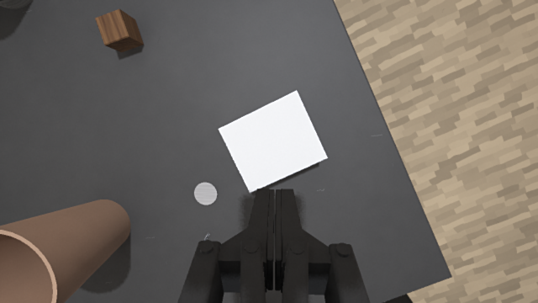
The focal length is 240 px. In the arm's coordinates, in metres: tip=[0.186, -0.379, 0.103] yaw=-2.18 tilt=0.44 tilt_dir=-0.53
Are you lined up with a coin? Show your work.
Coin: at (205, 193)
Where the gripper would land: (279, 169)
Error right in the picture ≈ -0.075 m
Error up in the picture ≈ -0.034 m
Picture right, in the arm's axes = (cos(yaw), sin(yaw)) = (cos(-2.18), sin(-2.18)) = (-0.572, -0.820)
Picture up, in the arm's axes = (-sin(yaw), cos(yaw)) = (0.820, -0.572)
Move = error right × picture right + error up × picture up = -0.075 × (-0.572, -0.820) + (-0.034) × (0.820, -0.572) = (0.015, 0.081) m
Target = tip + move = (0.186, -0.379) + (0.015, 0.081) = (0.201, -0.298) m
Length of the move = √(0.015² + 0.081²) = 0.082 m
Lined up (within 0.02 m)? 0.082 ≥ 0.02, so no
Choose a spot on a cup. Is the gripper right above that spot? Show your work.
Cup: at (60, 249)
Where the gripper would land: (279, 169)
Error right in the picture ≈ -0.153 m
Error up in the picture ≈ -0.052 m
Picture right, in the arm's axes = (cos(yaw), sin(yaw)) = (cos(-2.18), sin(-2.18)) = (-0.572, -0.820)
Picture up, in the arm's axes = (-sin(yaw), cos(yaw)) = (0.820, -0.572)
Move = error right × picture right + error up × picture up = -0.153 × (-0.572, -0.820) + (-0.052) × (0.820, -0.572) = (0.045, 0.155) m
Target = tip + move = (0.186, -0.379) + (0.045, 0.155) = (0.231, -0.224) m
Length of the move = √(0.045² + 0.155²) = 0.161 m
Lined up (within 0.02 m)? 0.161 ≥ 0.02, so no
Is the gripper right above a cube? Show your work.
Cube: at (119, 30)
Where the gripper would land: (279, 169)
Error right in the picture ≈ -0.138 m
Error up in the picture ≈ 0.114 m
Picture right, in the arm's axes = (cos(yaw), sin(yaw)) = (cos(-2.18), sin(-2.18)) = (-0.572, -0.820)
Picture up, in the arm's axes = (-sin(yaw), cos(yaw)) = (0.820, -0.572)
Move = error right × picture right + error up × picture up = -0.138 × (-0.572, -0.820) + 0.114 × (0.820, -0.572) = (0.172, 0.048) m
Target = tip + move = (0.186, -0.379) + (0.172, 0.048) = (0.358, -0.331) m
Length of the move = √(0.172² + 0.048²) = 0.179 m
Lined up (within 0.02 m)? 0.179 ≥ 0.02, so no
